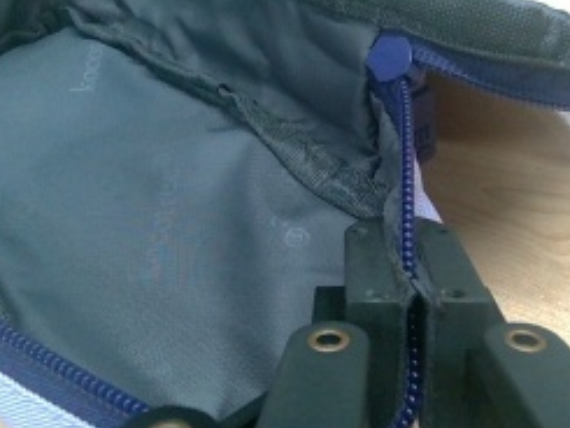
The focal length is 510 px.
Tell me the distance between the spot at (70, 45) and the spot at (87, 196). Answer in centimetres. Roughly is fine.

I get 8 cm.

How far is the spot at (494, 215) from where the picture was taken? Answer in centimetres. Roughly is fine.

It's about 16 cm away.

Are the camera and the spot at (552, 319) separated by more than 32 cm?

no

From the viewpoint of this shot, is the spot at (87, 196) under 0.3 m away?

yes

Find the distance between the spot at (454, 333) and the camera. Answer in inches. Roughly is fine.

Looks like 3 in.

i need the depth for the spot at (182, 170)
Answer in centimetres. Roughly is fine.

Looks like 18 cm.

